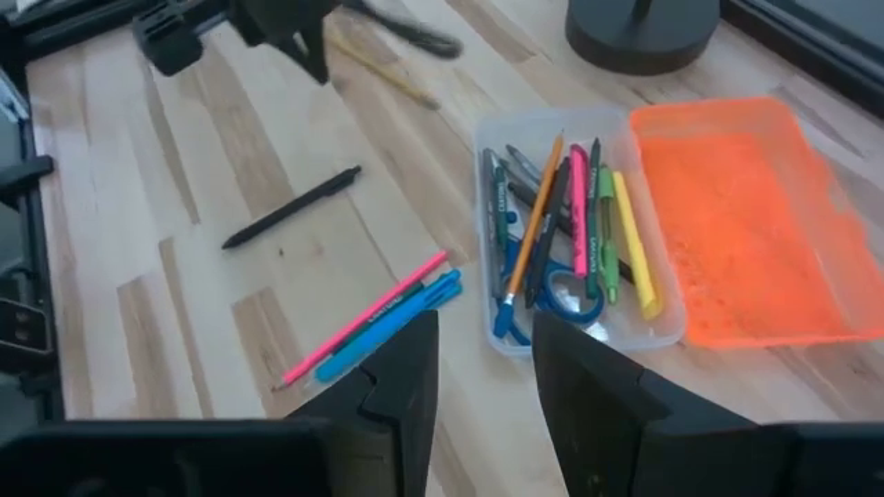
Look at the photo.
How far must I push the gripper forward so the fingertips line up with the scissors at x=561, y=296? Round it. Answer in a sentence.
The along-axis distance from the fingertips to the scissors at x=561, y=296 works out to 22 centimeters.
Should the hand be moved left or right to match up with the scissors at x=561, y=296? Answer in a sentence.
The scissors at x=561, y=296 are positioned to the gripper's right.
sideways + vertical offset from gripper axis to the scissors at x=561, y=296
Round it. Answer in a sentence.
Aligning the claw with the scissors at x=561, y=296 in the gripper's own frame takes 8 centimeters right and 10 centimeters down.
